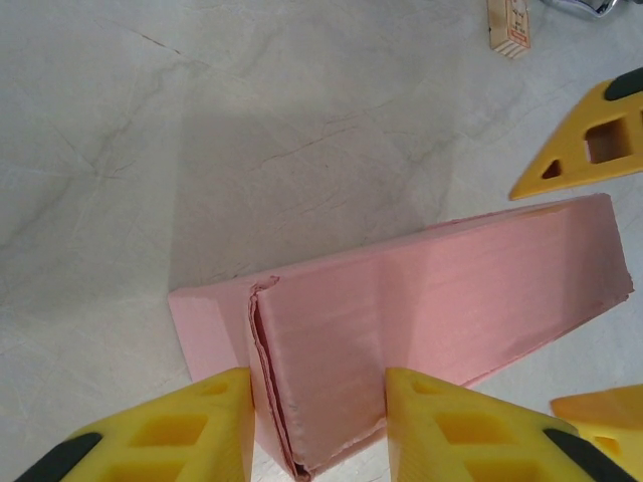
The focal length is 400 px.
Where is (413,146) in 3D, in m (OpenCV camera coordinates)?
(0.062, -0.061, 0.248)

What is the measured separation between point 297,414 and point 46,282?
0.400ft

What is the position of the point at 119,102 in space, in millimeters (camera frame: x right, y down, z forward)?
(-85, -60, 169)

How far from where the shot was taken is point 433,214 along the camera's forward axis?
24.8 cm

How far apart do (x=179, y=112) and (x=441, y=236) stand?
136mm

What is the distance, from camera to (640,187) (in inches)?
15.34

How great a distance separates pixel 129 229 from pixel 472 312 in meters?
0.14

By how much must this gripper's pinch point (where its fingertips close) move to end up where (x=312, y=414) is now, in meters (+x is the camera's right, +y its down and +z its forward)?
(-0.001, 0.000, -0.012)

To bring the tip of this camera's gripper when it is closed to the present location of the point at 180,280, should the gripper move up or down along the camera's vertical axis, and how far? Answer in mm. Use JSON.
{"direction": "up", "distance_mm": 18}

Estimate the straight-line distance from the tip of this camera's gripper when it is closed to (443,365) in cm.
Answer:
3.3

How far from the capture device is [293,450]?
8.0cm

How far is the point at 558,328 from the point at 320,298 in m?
0.09

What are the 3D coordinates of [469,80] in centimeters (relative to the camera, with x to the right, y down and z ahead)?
(11.2, -11.7, 28.4)

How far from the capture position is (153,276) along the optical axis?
0.546 feet

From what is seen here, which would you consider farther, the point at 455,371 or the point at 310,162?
the point at 310,162

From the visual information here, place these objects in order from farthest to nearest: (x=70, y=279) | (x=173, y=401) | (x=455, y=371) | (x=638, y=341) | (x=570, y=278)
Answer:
1. (x=638, y=341)
2. (x=70, y=279)
3. (x=570, y=278)
4. (x=455, y=371)
5. (x=173, y=401)

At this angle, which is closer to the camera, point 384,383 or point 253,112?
point 384,383

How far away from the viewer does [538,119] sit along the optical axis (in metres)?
0.32

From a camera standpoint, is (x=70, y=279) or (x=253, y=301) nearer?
(x=253, y=301)

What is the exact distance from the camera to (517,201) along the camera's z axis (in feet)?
0.95

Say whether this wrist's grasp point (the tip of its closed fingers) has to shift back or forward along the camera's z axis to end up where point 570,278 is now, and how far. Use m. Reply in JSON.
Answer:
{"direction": "forward", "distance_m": 0.038}

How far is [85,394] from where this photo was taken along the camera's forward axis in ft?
0.49

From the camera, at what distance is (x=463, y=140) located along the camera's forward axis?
0.892ft

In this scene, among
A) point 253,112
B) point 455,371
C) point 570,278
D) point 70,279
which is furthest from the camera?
point 253,112

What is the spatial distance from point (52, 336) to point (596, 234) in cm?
20.4

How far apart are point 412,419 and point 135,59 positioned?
18.3 cm

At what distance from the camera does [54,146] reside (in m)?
0.16
